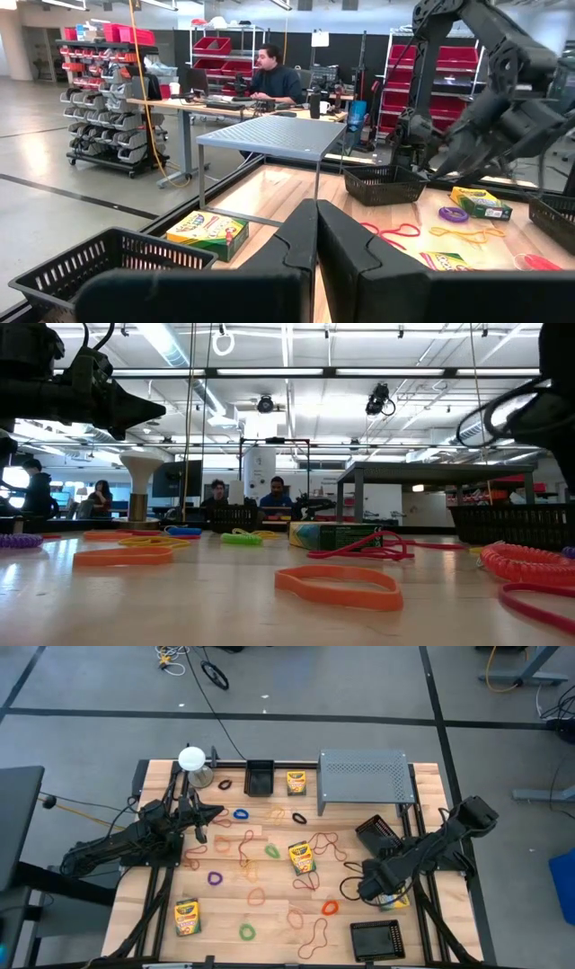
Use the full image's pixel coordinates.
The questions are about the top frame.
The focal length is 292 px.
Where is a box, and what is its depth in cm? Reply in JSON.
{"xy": [206, 228], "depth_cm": 42.1}
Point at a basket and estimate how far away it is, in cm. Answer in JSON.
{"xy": [85, 260], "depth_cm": 32.2}
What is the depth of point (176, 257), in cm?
33.4
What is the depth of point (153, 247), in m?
0.341
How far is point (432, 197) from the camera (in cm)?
65.0
